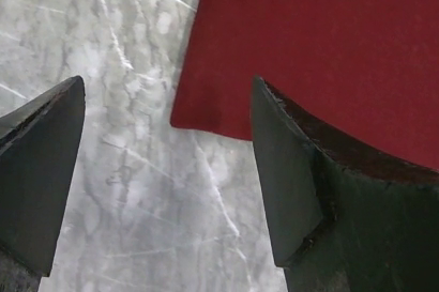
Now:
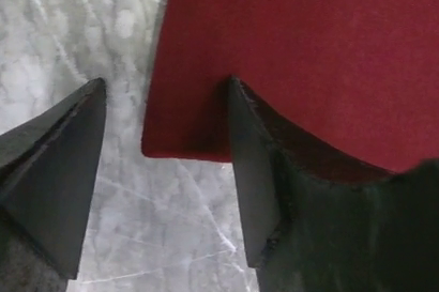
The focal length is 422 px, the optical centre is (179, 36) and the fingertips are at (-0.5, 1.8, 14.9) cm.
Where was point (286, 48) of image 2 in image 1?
[283, 49]
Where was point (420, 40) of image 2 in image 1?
[382, 48]
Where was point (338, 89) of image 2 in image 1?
[324, 84]
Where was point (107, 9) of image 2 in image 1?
[152, 10]
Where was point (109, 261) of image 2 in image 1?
[131, 235]
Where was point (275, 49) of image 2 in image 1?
[274, 49]
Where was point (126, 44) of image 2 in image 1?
[163, 39]
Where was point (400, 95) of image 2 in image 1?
[371, 93]
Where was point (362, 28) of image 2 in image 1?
[339, 36]
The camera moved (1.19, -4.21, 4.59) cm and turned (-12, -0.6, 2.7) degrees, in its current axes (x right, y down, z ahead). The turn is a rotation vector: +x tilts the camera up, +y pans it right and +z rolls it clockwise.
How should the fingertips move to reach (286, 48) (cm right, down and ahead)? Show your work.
Match in image 1: (283, 49)
Lens distortion: small
With the camera's turn undone = (283, 49) rotated by (12, 0.6, -2.7) degrees = (288, -45)
Disparity in y = -45 − 48 = -93 px
Pixels from centre = -45 − 36 = -81 px
Depth = (focal length × move down − pixels from centre × move ahead) / disparity = (422 × (-4.21) − (-81) × 4.59) / (-93) = (-1776.62 − (-371.79)) / (-93) = -1404.83 / (-93) = 15.1 cm
Right of the camera = (x − centre x) × depth / focal length = (286 − 179) × 15.1 / 422 = 3.8 cm
Down from the camera = (y − centre y) × depth / focal length = (48 − 36) × 15.1 / 422 = 0.4 cm
From the fingertips = (right, down, depth) − fingertips = (3.8, 0.4, 15.1) − (-0.5, 1.8, 14.9) = (4.3, -1.4, 0.2) cm
Between the fingers? maybe
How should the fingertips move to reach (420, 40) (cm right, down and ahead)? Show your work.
Match in image 1: (382, 48)
Lens distortion: small
With the camera's turn undone = (382, 48) rotated by (12, 0.6, -2.7) degrees = (390, -51)
Disparity in y = -51 − 40 = -91 px
Pixels from centre = -51 − 36 = -87 px
Depth = (focal length × move down − pixels from centre × move ahead) / disparity = (422 × (-4.21) − (-87) × 4.59) / (-91) = (-1776.62 − (-399.33)) / (-91) = -1377.29 / (-91) = 15.1 cm
Right of the camera = (x − centre x) × depth / focal length = (420 − 179) × 15.1 / 422 = 8.6 cm
Down from the camera = (y − centre y) × depth / focal length = (40 − 36) × 15.1 / 422 = 0.1 cm
From the fingertips = (right, down, depth) − fingertips = (8.6, 0.1, 15.1) − (-0.5, 1.8, 14.9) = (9.1, -1.7, 0.2) cm
Between the fingers? no
